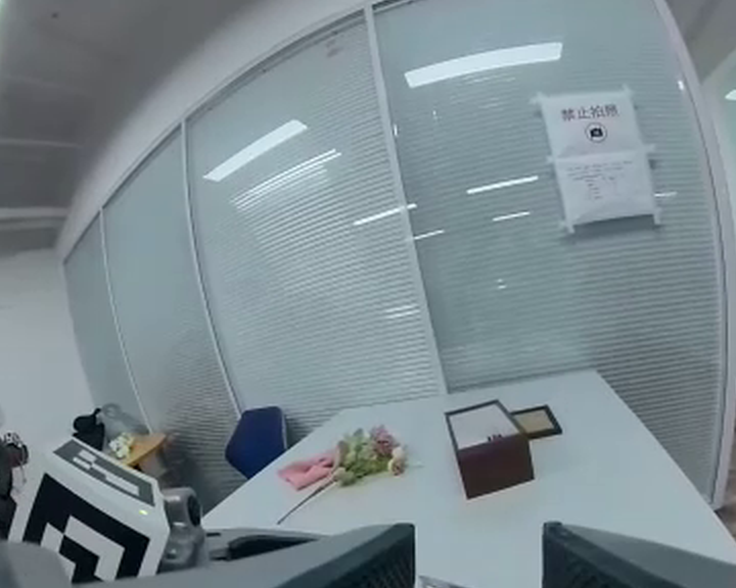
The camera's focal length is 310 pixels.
The spot at pixel 358,372 — depth?
Answer:
1.27 metres
The spot at pixel 244,364 — depth?
Answer:
1.58 metres
The spot at pixel 246,356 — depth?
Answer:
1.57 metres
